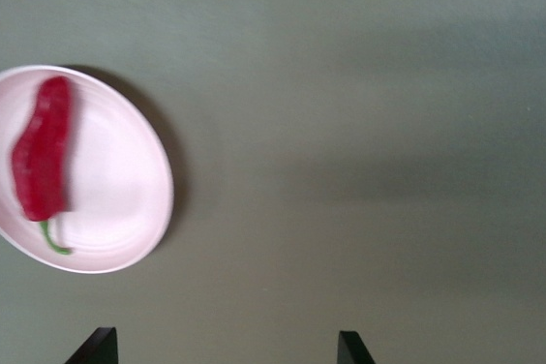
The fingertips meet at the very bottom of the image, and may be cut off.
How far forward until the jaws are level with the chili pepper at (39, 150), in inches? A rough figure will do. Approximately 7 in
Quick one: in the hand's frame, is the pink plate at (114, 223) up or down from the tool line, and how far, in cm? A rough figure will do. Up: 3 cm
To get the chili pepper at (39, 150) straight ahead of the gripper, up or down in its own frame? Up
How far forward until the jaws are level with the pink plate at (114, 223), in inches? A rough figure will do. Approximately 8 in
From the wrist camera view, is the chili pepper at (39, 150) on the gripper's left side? Yes
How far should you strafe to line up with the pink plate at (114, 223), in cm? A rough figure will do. Left: 13 cm
